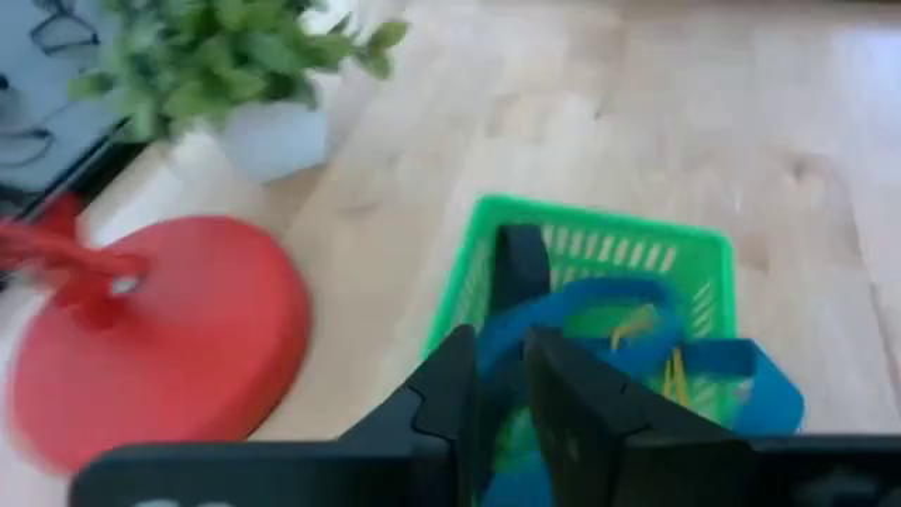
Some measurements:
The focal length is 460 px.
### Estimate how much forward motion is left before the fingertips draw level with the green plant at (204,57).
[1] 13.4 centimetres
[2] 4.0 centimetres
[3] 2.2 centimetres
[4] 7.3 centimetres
1

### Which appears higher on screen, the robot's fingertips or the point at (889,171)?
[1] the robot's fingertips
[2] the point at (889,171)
2

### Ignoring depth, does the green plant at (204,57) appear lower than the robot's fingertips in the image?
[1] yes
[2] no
2

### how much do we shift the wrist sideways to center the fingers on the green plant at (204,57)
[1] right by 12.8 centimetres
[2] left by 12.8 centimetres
2

